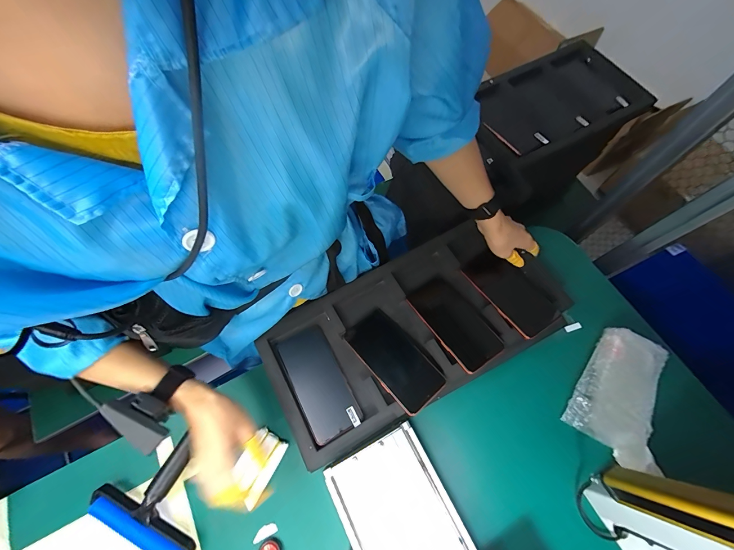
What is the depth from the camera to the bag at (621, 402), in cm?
50.2
